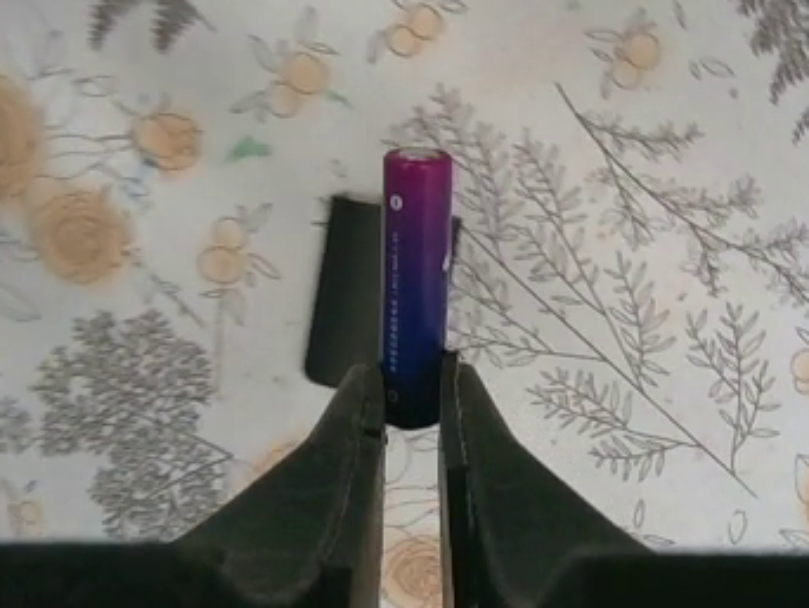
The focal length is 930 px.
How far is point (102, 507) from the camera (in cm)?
28.9
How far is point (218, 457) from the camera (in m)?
0.285
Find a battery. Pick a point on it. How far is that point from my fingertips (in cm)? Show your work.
Where the fingertips would meet: pixel (415, 383), depth ≈ 14.9 cm
Battery: pixel (417, 230), depth ≈ 13.2 cm
Ahead = object depth - fingertip depth = 13.2 - 14.9 = -1.7 cm
Right of the fingertips ≈ 0.0 cm
Down from the fingertips ≈ -2.4 cm
Total distance = sqrt(ahead^2 + right^2 + down^2) = sqrt((-1.7)^2 + 0.0^2 + (-2.4)^2) = 2.9 cm
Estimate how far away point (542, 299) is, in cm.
27.3
